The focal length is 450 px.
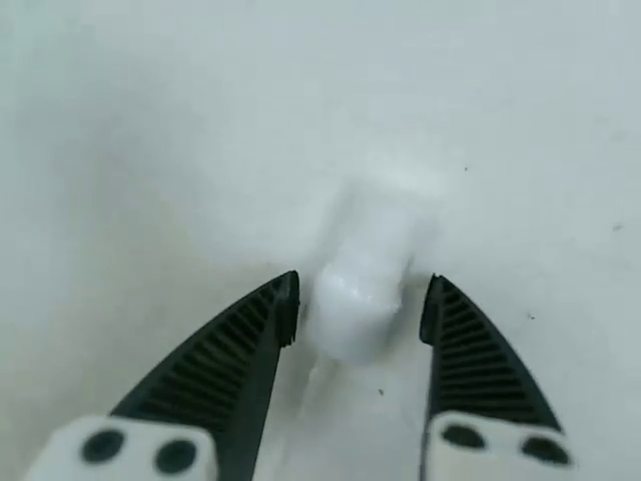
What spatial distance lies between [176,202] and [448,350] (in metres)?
0.106

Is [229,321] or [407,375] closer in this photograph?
[229,321]

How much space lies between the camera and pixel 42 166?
0.161 metres

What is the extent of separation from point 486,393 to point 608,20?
0.369 feet

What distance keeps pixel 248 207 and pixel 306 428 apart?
90mm

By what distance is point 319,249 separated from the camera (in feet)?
0.520

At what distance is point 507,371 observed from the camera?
0.093m

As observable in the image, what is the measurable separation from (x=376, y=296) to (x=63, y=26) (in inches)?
5.29

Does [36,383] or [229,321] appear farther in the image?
[36,383]

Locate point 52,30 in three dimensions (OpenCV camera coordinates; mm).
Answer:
(-91, -69, 149)

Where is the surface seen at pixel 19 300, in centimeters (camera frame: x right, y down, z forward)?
(-12.3, 2.4, 17.9)

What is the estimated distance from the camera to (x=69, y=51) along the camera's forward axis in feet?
0.491

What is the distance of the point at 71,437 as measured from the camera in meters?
0.073

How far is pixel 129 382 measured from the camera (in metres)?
0.185

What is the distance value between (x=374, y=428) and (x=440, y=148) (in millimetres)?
108

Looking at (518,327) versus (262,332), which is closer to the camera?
(262,332)

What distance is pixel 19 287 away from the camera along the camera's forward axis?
0.582ft

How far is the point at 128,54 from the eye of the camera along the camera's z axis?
0.147 metres

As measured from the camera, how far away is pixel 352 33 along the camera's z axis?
5.43 inches

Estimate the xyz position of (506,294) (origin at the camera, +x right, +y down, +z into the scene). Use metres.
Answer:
(0.060, 0.018, 0.153)

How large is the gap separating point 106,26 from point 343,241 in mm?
102
